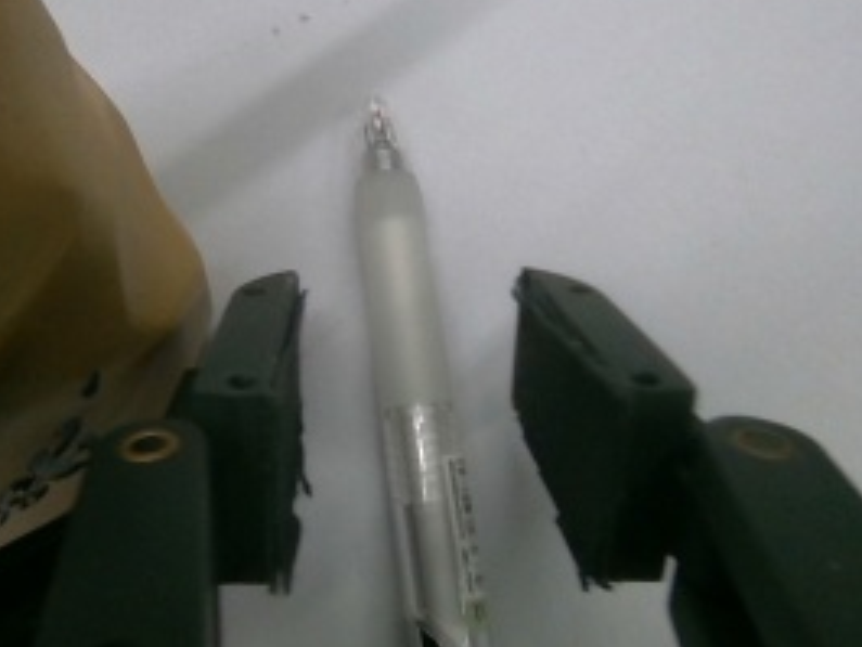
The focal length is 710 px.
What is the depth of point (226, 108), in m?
0.13
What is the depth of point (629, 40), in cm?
13.5
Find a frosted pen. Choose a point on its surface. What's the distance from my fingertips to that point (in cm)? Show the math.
Where the fingertips would meet: at (396, 336), depth ≈ 11.4 cm
Frosted pen: at (417, 388), depth ≈ 10.9 cm
Forward = object depth − fingertip depth = 10.9 − 11.4 = -0.5 cm
Right of the fingertips ≈ 0.3 cm
Down from the fingertips ≈ 0.8 cm
Total distance = √(forward² + right² + down²) = √((-0.5)² + 0.3² + 0.8²) = 1.0 cm
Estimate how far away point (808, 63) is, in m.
0.13
